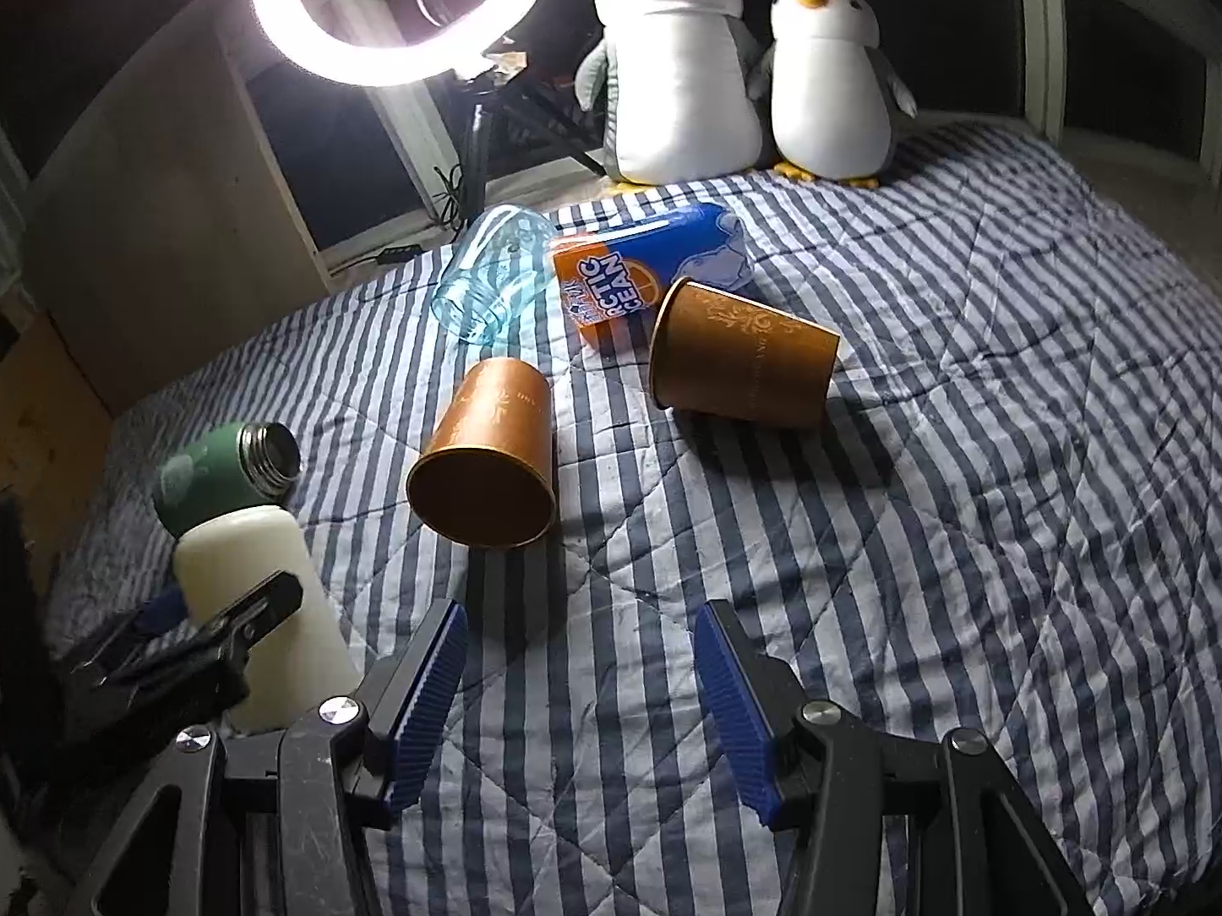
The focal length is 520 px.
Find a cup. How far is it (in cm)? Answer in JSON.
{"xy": [480, 482], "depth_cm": 26.7}
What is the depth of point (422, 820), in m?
0.193
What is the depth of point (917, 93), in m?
0.448
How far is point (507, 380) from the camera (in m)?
0.268
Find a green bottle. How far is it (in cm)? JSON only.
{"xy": [236, 466], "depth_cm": 31.1}
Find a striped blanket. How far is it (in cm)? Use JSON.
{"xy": [1006, 539], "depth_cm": 18.5}
